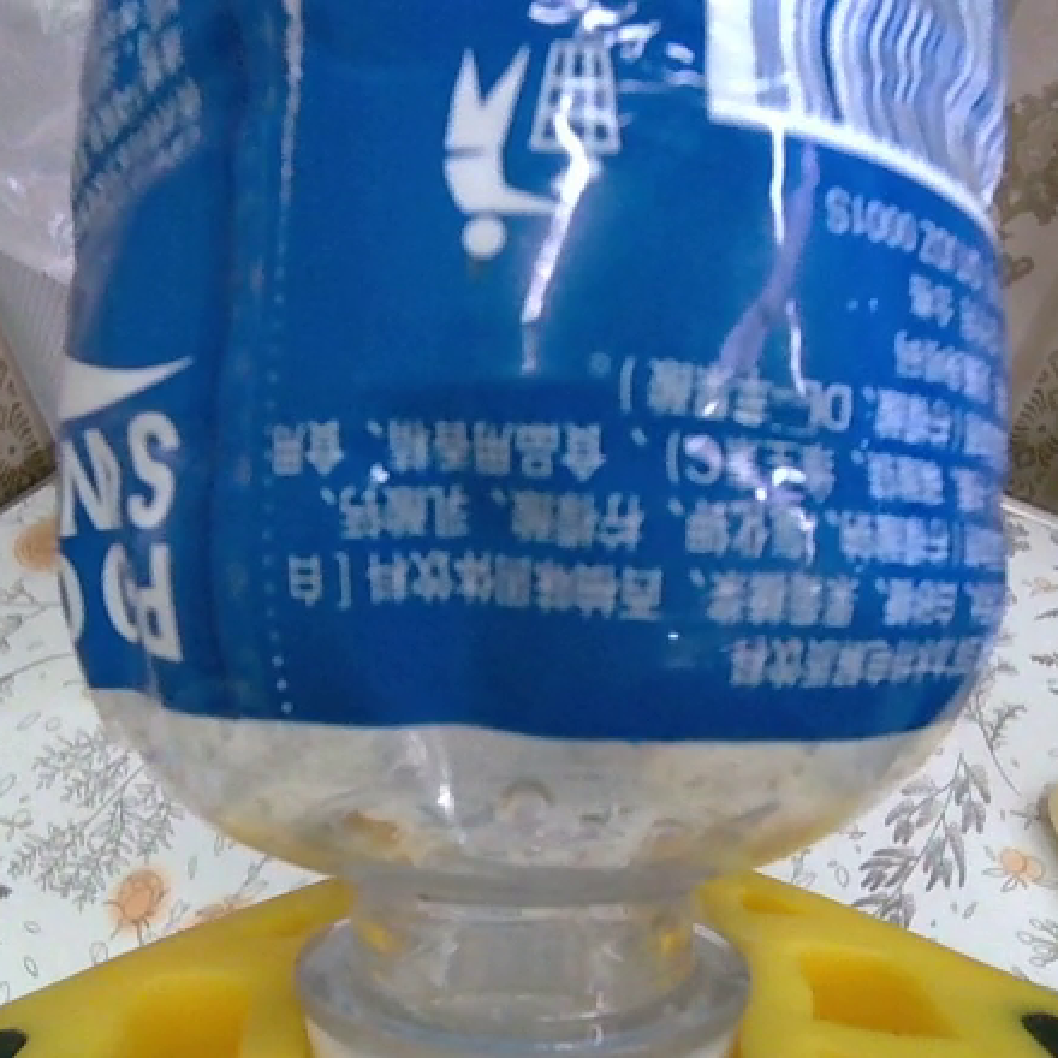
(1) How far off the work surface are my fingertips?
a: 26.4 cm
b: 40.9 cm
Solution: a
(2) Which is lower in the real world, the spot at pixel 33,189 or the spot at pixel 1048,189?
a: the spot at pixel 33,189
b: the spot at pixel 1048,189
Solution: b
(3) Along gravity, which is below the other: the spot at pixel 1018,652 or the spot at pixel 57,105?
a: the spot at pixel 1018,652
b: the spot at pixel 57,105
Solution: a
